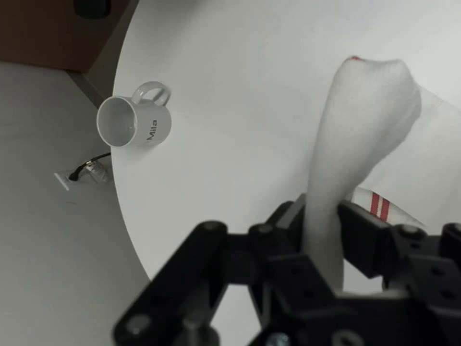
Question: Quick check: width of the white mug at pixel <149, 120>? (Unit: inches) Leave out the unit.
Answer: 4.8

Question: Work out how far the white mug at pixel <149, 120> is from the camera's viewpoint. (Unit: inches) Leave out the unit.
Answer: 23.3

